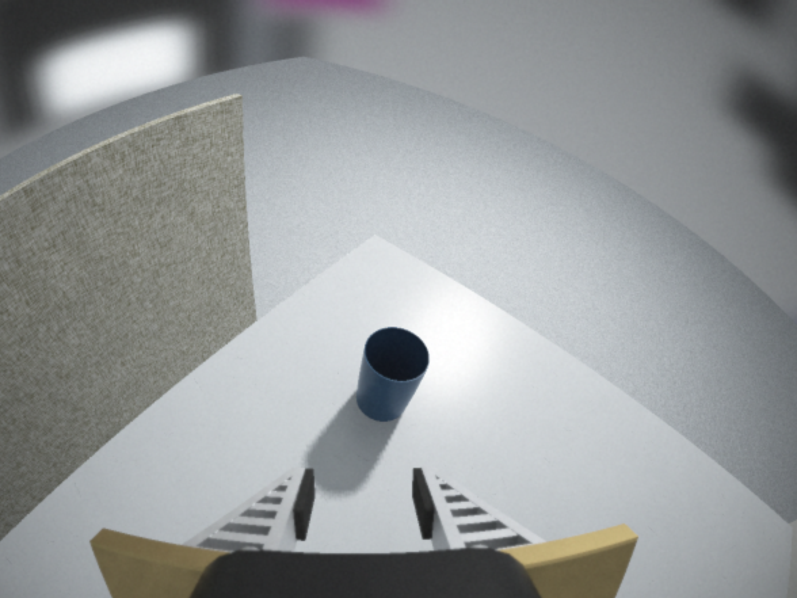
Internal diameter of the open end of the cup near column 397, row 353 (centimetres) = 5.9 cm
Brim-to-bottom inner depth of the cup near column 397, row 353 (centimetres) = 8.0 cm
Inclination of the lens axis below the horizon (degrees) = 44 degrees
